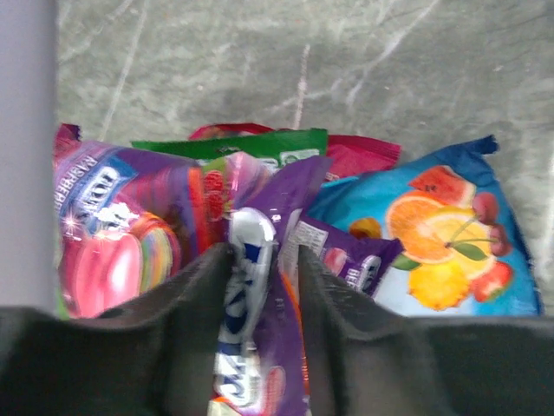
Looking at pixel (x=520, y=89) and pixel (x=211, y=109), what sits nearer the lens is pixel (x=520, y=89).
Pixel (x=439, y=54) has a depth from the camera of 24.0cm.
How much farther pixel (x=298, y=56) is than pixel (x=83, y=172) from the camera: 12.3cm.
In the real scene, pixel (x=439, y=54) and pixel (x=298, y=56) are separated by 10.5cm, point to point.
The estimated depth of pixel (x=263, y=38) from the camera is 28.4cm.
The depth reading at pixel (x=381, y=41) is 25.2cm.
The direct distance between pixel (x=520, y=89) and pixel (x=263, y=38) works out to 19.5cm.
